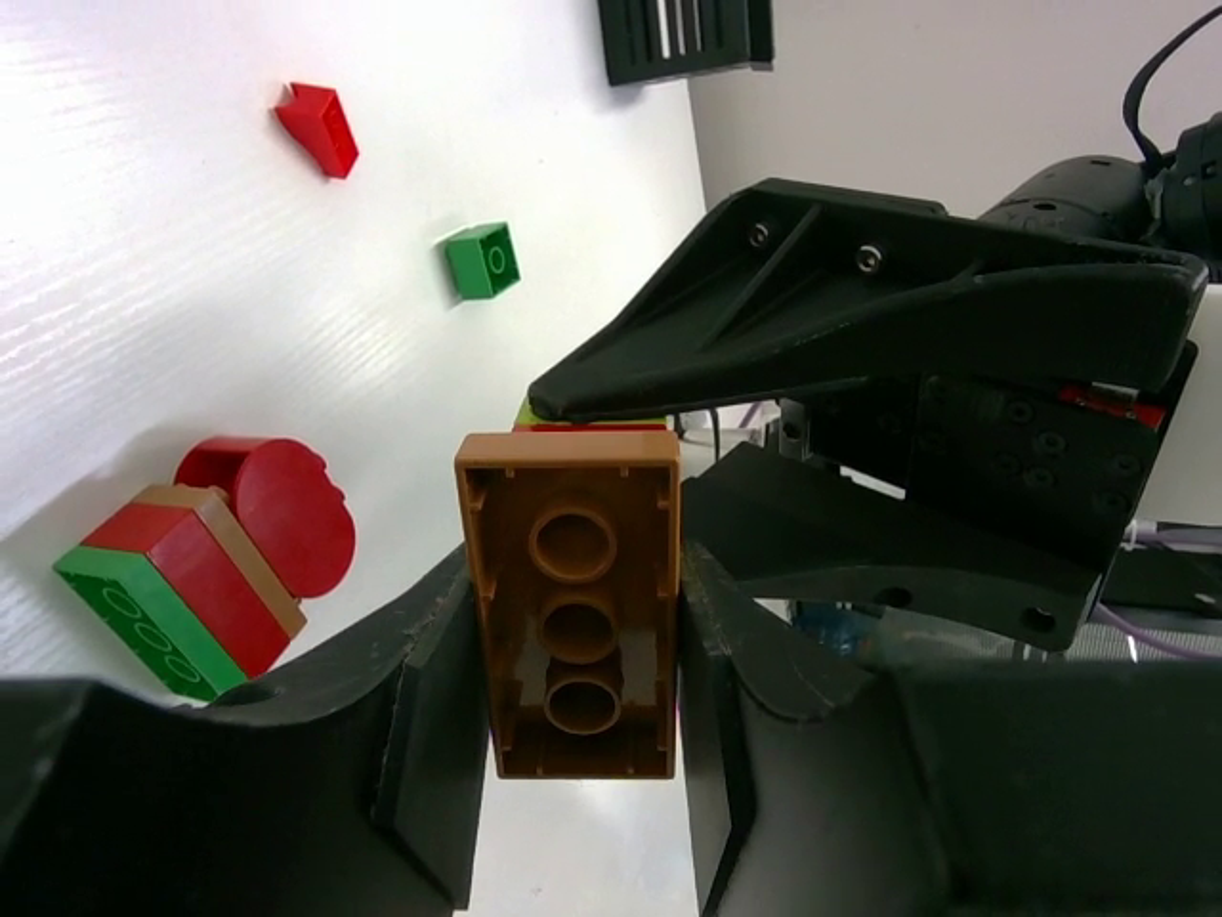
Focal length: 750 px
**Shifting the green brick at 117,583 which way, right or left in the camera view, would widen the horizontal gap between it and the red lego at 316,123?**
Left.

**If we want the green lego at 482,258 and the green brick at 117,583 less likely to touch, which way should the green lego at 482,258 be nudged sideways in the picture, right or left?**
Right.

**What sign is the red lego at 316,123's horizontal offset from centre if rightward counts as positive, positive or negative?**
Negative.

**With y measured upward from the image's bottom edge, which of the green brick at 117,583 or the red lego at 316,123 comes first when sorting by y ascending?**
The green brick.

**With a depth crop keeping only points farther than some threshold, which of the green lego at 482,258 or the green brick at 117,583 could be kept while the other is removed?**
The green lego.

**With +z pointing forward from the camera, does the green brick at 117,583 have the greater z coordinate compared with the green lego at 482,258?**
No.

